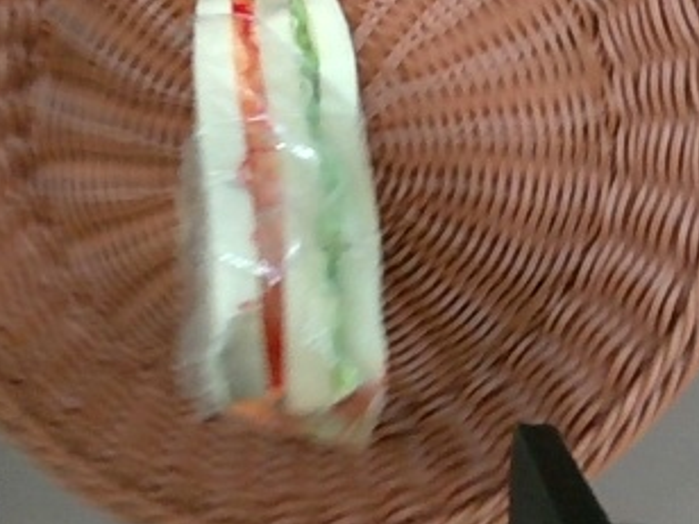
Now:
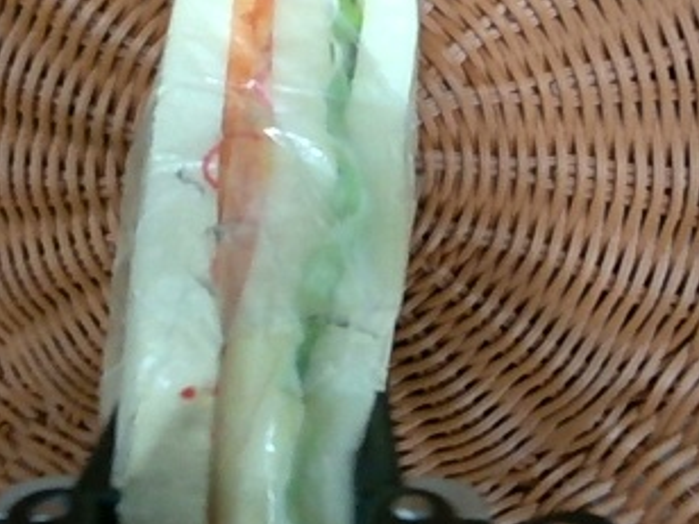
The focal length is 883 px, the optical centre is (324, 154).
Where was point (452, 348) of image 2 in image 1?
[428, 266]
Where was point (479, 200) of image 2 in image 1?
[427, 159]
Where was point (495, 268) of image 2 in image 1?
[448, 205]
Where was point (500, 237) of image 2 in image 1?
[446, 182]
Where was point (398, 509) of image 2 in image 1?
on the gripper
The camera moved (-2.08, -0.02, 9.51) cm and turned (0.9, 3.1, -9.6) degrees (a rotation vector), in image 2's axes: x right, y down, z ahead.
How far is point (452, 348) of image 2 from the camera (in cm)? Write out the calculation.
Match in image 1: (428, 266)
Lens distortion: small
With the camera's turn undone = (428, 266) rotated by (-0.9, -3.1, 9.6) degrees = (359, 291)
Disparity in x = 359 - 452 = -93 px
Pixels from centre = 359 - 324 = 35 px
Depth = (focal length * move right - pixels from centre * move ahead) / disparity = (883 * (-2.08) - 35 * 9.51) / (-93) = (-1836.64 - 332.85) / (-93) = -2169.49 / (-93) = 23.3 cm
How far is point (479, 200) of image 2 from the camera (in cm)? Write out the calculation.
Match in image 1: (427, 159)
Lens distortion: small
With the camera's turn undone = (427, 159) rotated by (-0.9, -3.1, 9.6) degrees = (376, 186)
Disparity in x = 376 - 479 = -103 px
Pixels from centre = 376 - 324 = 52 px
Depth = (focal length * move right - pixels from centre * move ahead) / disparity = (883 * (-2.08) - 52 * 9.51) / (-103) = (-1836.64 - 494.52) / (-103) = -2331.16 / (-103) = 22.6 cm
